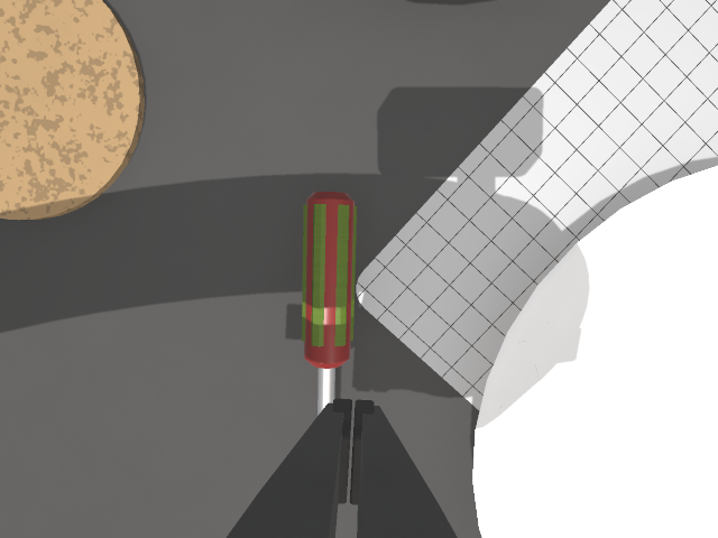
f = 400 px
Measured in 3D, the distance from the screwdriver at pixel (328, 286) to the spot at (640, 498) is 17.1 cm.
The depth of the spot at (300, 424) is 18.1 cm.
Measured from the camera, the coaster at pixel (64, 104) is 16.2 cm away.
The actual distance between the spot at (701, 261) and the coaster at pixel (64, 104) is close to 26.8 cm.
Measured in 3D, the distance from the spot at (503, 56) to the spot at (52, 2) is 18.1 cm.
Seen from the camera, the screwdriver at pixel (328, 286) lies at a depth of 15.5 cm.
